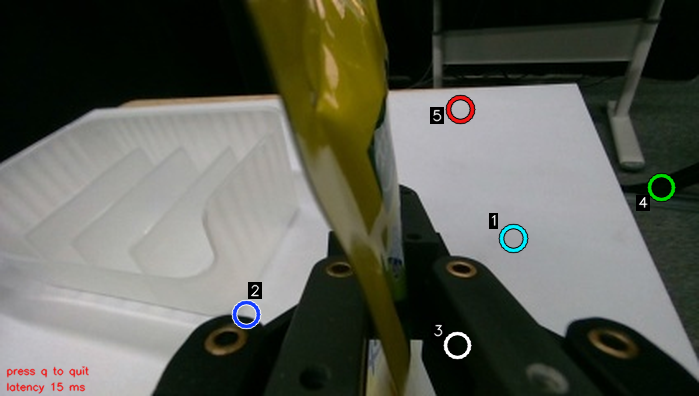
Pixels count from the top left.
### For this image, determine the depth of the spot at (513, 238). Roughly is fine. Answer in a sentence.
The depth of the spot at (513, 238) is 26 cm.

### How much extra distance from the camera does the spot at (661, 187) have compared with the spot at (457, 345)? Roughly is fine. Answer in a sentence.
Compared with the spot at (457, 345), the spot at (661, 187) is farther from the lens by 106 cm.

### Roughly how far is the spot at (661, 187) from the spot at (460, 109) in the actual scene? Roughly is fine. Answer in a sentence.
From the spot at (661, 187) to the spot at (460, 109) it is 111 cm.

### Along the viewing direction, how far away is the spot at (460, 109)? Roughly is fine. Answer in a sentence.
The range from the camera to the spot at (460, 109) is 42 cm.

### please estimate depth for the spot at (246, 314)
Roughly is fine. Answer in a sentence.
The depth of the spot at (246, 314) is 25 cm.

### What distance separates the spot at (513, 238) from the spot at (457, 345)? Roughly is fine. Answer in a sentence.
Measured point to point, the spot at (513, 238) and the spot at (457, 345) are 22 cm apart.

